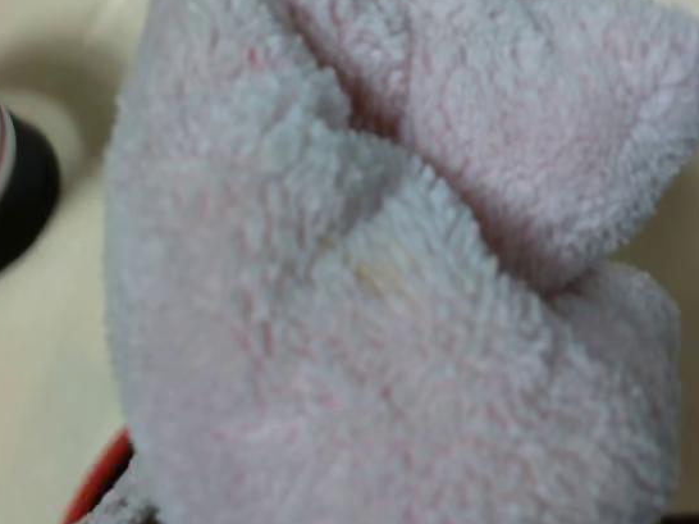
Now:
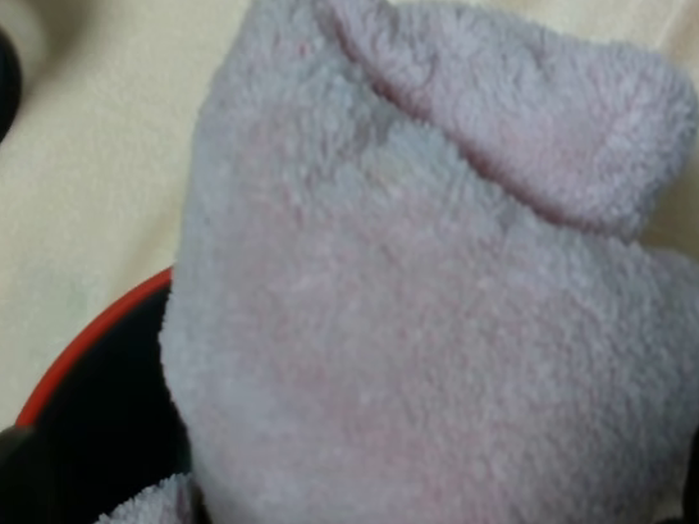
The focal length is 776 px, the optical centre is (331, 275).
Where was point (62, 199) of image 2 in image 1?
[97, 288]
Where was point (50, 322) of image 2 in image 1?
[86, 407]
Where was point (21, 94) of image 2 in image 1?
[59, 190]
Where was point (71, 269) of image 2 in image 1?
[105, 356]
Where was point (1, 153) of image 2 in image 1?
[40, 246]
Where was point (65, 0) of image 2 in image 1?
[99, 102]
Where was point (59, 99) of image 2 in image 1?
[94, 194]
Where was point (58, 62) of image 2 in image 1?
[92, 159]
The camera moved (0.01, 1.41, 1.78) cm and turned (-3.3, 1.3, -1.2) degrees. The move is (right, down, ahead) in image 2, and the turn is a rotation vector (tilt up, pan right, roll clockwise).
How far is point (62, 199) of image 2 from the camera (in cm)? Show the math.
Match in image 1: (97, 288)
Lens distortion: small
Without the rotation = (97, 288) rotated by (3.3, -1.3, 1.2) degrees = (78, 238)
Shift in y = 238 - 199 = 39 px
Pixels from centre = 238 - 275 = -37 px
Depth = (focal length * move down - pixels from centre * move ahead) / shift = (776 * 1.41 - (-37) * 1.78) / 39 = (1094.16 - (-65.86)) / 39 = 1160.02 / 39 = 29.7 cm
